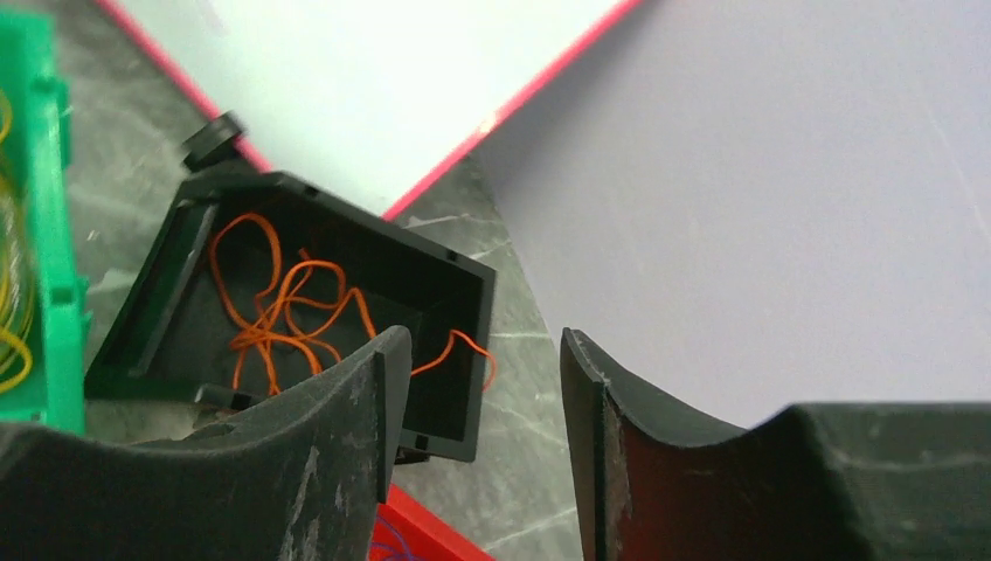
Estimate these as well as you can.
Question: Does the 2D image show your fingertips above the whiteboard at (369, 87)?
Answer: No.

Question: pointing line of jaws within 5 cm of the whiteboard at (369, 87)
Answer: No

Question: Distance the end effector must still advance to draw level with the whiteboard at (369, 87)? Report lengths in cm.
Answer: Ignoring sideways offset, the whiteboard at (369, 87) is ahead of the fingertips along the gripper's axis by 19.6 cm.

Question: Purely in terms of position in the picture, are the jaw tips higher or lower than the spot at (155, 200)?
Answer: In the picture, the jaw tips appear lower than the spot at (155, 200).

